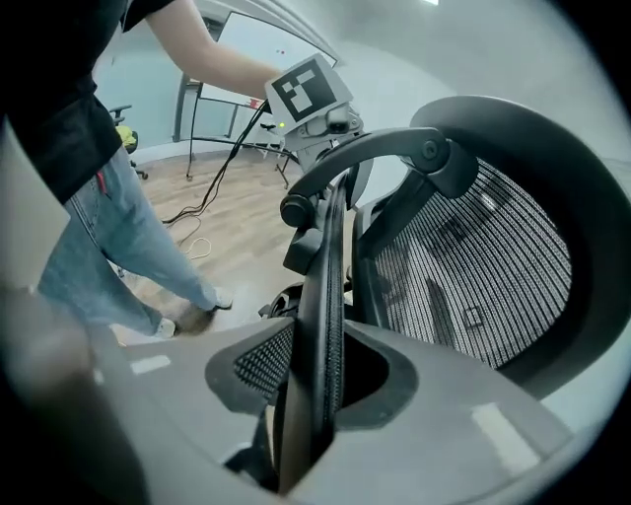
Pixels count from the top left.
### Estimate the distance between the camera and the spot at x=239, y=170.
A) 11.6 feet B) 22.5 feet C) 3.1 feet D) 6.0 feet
D

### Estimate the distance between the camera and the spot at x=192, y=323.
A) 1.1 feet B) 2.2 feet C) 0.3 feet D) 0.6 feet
B

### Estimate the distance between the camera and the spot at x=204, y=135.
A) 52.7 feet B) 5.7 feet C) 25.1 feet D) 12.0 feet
B

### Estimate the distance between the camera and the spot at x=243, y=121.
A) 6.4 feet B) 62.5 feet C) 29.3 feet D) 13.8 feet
A

